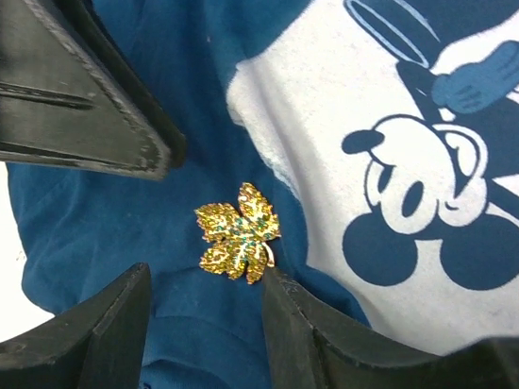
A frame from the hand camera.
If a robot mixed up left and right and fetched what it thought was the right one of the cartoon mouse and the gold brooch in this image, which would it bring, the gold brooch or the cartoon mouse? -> the gold brooch
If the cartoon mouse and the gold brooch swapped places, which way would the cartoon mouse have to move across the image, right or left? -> left
